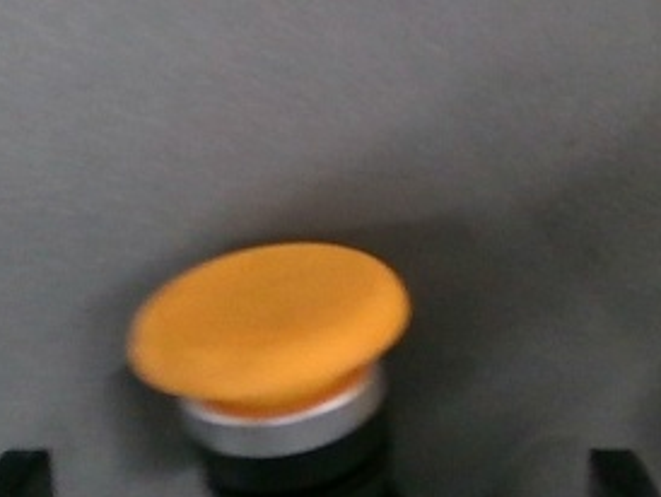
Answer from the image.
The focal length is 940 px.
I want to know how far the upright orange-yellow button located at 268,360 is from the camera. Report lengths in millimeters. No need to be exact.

122 mm

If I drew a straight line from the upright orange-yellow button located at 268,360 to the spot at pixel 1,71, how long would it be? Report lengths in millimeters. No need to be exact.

62 mm

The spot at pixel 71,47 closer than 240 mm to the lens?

yes

